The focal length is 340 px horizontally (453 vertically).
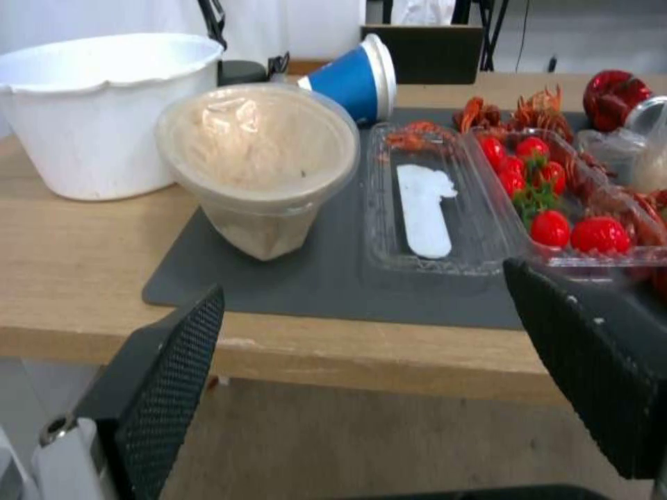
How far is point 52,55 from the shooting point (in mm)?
401

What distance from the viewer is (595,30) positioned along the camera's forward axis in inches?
96.64

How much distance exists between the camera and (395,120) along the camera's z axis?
1.638ft

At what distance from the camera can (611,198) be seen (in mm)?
276

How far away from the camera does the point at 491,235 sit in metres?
0.27

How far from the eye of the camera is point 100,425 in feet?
0.23

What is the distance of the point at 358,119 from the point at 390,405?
32.11 inches

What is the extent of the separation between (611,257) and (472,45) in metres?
0.51

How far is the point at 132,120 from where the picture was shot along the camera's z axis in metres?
0.32

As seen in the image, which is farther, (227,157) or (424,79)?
(424,79)

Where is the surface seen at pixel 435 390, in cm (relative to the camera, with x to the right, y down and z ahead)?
(6.4, 6.5, 21.4)

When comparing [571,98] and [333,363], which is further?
[571,98]

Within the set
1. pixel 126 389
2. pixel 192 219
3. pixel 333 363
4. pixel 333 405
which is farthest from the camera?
pixel 333 405

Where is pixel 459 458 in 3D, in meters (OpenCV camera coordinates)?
(0.363, 0.444, 0.970)

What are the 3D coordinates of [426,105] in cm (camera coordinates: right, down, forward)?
(15.6, -18.5, 56.8)

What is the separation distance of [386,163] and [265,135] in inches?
5.03

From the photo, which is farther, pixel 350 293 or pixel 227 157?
pixel 227 157

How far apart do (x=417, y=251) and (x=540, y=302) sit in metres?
0.16

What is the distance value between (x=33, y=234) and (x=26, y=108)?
0.09m

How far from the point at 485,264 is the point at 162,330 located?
215mm

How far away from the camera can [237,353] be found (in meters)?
0.22

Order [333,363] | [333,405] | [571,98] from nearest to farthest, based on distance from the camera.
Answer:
[333,363]
[571,98]
[333,405]

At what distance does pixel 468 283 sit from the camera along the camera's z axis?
242mm
